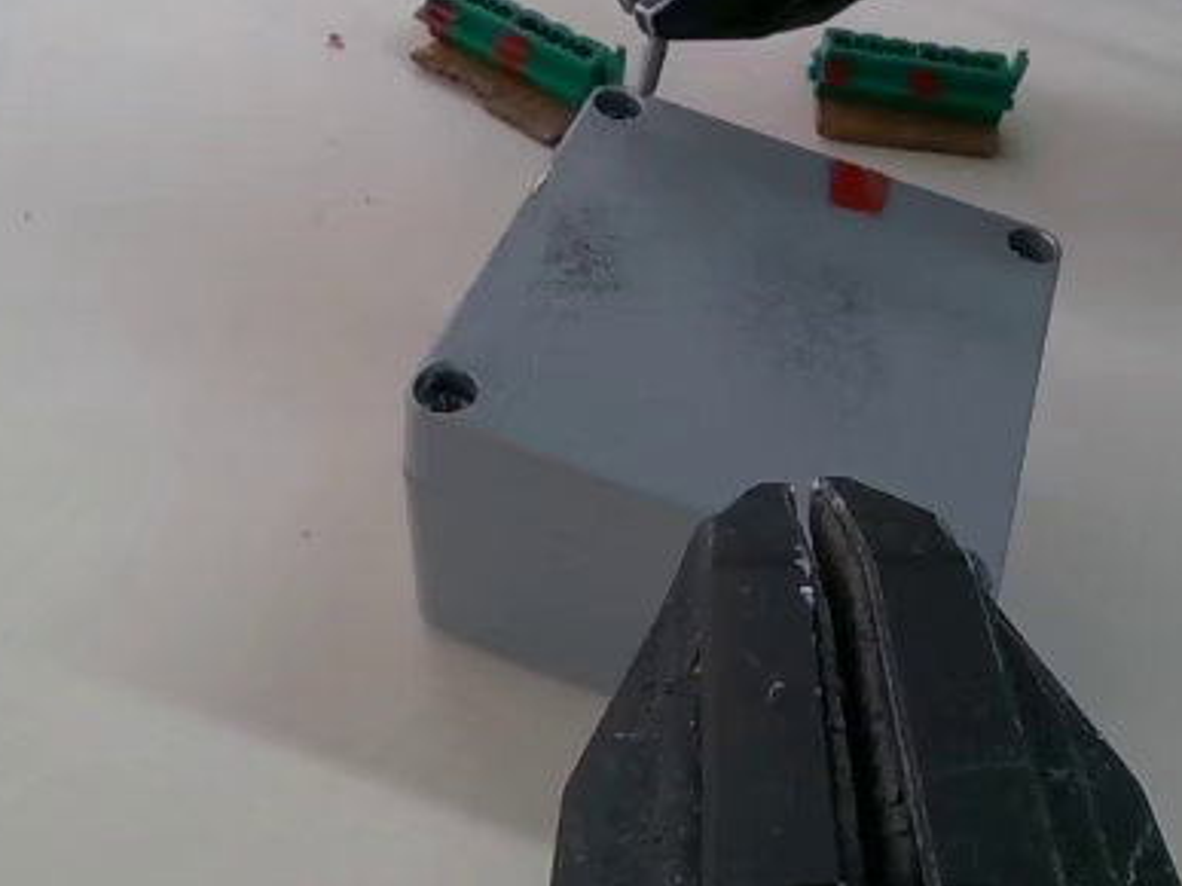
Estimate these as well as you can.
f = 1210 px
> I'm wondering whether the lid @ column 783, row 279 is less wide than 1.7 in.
no
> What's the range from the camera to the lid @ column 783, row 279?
about 6.0 in
